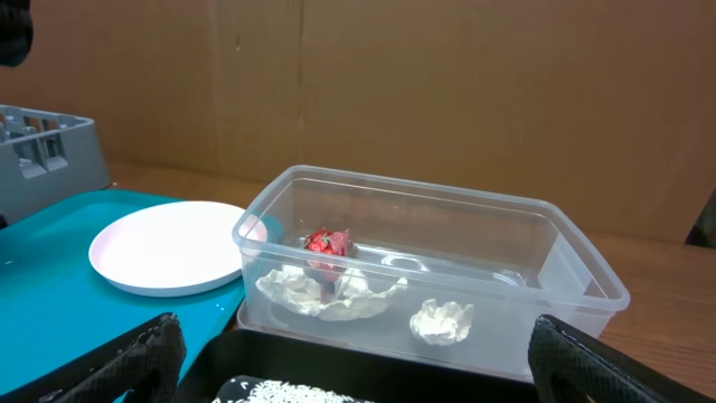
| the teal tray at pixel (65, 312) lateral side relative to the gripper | left |
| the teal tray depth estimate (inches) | 13.0 |
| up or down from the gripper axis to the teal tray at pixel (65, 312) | down |
